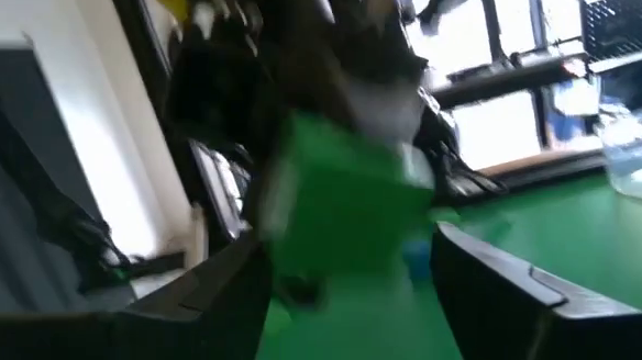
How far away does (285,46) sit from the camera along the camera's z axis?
0.429 ft

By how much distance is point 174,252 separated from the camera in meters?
0.639

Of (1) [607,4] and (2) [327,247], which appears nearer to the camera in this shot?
(2) [327,247]

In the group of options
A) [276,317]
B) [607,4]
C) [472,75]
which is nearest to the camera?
[276,317]

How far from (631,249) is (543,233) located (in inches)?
3.24

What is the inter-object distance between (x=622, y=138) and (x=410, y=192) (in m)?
0.530

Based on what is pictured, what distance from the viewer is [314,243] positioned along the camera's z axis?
3.45 inches

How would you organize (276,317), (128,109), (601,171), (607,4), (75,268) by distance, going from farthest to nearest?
(128,109) → (607,4) → (75,268) → (601,171) → (276,317)

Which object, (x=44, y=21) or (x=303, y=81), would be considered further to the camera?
(x=44, y=21)

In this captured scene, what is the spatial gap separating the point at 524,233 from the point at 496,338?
408 mm

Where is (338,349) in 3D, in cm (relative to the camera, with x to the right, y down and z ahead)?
(1.6, 15.4, 32.4)

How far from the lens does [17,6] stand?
2.038 metres

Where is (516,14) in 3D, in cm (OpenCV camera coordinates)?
(173.3, -147.0, 311.3)

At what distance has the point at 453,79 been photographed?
91.5 cm

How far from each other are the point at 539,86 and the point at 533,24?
2891 mm

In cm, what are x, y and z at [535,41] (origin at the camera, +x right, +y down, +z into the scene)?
(192.4, -124.5, 314.0)

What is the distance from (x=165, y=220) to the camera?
3.021 meters

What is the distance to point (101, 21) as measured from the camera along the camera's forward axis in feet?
8.387

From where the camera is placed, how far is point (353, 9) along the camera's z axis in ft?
0.457

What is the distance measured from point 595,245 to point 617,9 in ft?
6.919

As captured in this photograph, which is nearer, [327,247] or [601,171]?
[327,247]

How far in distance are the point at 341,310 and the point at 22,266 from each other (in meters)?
2.037

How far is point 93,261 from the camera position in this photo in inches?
24.09
